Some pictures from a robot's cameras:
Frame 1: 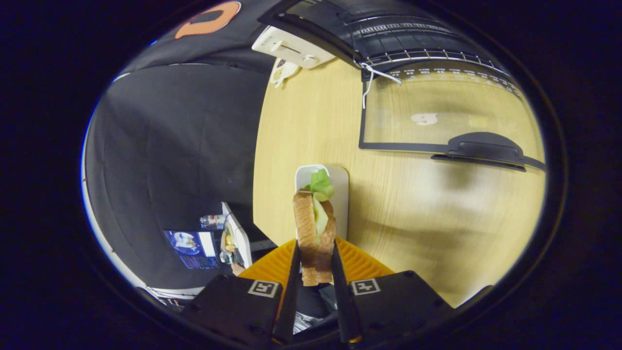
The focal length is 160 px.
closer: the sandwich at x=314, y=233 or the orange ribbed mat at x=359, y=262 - the orange ribbed mat
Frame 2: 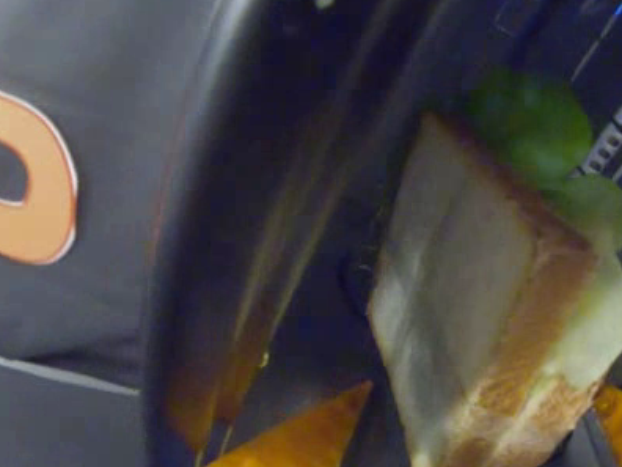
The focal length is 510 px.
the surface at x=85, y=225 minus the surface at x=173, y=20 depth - 13.8 centimeters
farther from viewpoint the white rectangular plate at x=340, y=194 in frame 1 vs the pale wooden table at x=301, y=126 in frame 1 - the pale wooden table
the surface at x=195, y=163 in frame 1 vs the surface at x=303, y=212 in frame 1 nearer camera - the surface at x=303, y=212 in frame 1
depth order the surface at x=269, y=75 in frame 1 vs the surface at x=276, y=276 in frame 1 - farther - the surface at x=269, y=75 in frame 1
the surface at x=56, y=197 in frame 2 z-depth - 58.0 centimeters
